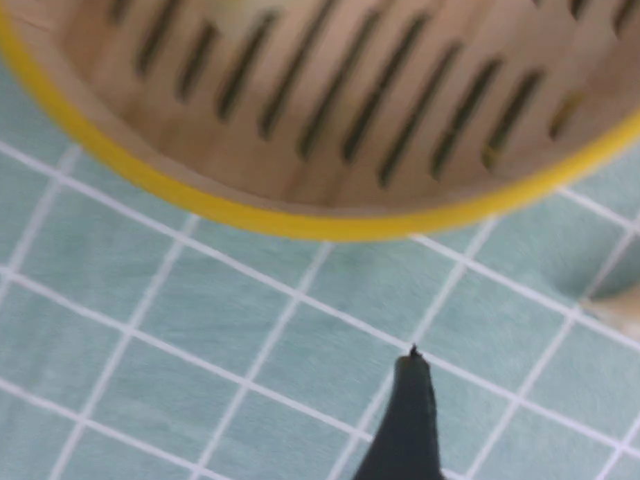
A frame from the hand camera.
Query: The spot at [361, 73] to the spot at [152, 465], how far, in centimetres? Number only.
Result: 16.2
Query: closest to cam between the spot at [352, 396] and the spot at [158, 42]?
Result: spot at [158, 42]
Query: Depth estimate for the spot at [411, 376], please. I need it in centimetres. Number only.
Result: 10.3
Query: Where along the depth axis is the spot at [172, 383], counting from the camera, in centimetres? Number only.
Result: 23.2
